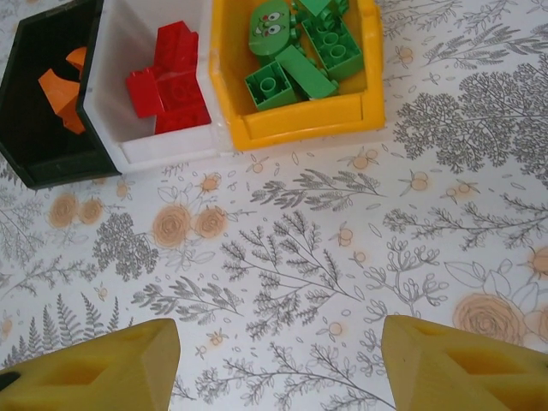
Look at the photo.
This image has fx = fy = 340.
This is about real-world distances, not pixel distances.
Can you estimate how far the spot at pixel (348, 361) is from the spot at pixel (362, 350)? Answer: 1.3 centimeters
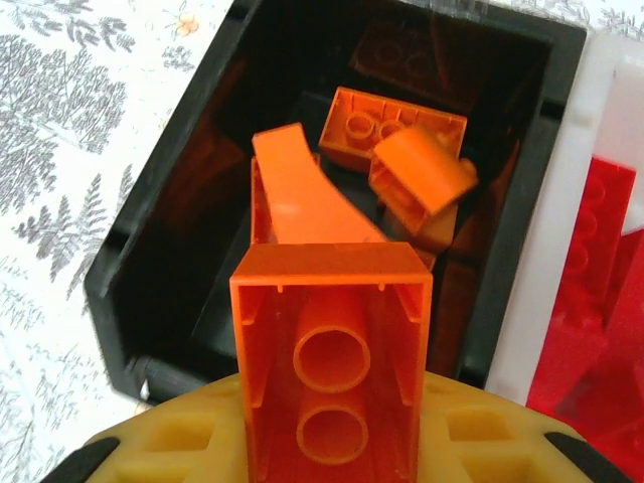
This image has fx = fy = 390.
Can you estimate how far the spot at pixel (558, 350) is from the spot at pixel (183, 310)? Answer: 14.8 centimeters
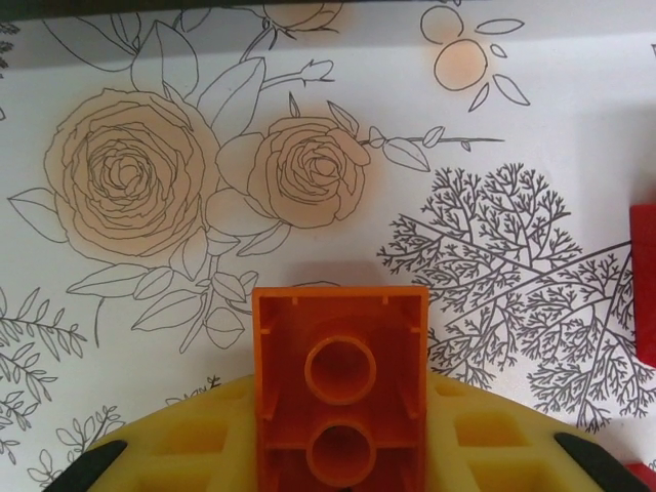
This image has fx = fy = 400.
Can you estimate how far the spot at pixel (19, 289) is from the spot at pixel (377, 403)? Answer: 8.7 centimeters
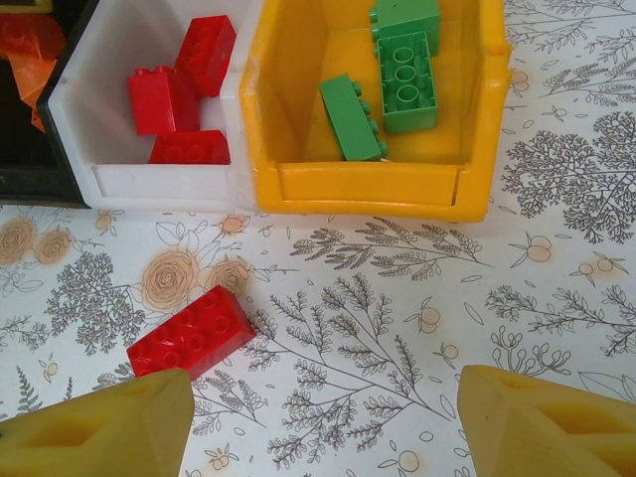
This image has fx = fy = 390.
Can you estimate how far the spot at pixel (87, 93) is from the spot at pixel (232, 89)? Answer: 10.6 centimeters
